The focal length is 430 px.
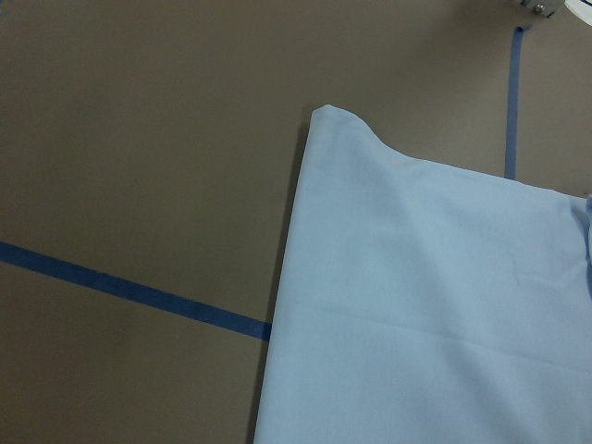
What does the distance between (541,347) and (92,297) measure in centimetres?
28.3

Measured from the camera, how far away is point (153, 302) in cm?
24.1

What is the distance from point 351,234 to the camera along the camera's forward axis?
27.6 cm

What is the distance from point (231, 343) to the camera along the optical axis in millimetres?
243

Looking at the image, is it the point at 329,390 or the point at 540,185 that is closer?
the point at 329,390

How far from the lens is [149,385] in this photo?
22.5 cm

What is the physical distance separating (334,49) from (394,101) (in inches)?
2.50

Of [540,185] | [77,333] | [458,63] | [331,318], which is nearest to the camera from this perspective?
[77,333]

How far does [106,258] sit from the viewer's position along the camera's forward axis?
0.798ft

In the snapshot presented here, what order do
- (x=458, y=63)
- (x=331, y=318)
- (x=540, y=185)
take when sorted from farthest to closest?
(x=458, y=63) > (x=540, y=185) > (x=331, y=318)

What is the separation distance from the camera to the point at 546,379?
0.918 ft

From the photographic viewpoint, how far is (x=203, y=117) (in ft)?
0.956

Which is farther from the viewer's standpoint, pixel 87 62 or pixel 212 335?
pixel 87 62

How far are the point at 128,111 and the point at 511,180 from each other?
0.290m

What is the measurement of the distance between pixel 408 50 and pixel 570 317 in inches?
9.54

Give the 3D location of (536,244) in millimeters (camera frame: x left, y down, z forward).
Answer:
(-180, 15, 322)

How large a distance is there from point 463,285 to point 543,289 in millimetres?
67

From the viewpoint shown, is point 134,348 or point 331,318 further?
point 331,318

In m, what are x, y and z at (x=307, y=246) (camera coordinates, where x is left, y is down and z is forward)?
(-0.007, 0.014, 0.265)

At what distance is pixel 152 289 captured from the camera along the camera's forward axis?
243 millimetres

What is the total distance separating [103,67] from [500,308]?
312mm

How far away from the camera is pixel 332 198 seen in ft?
0.920

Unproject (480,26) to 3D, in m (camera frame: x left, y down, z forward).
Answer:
(-0.171, -0.184, 0.398)
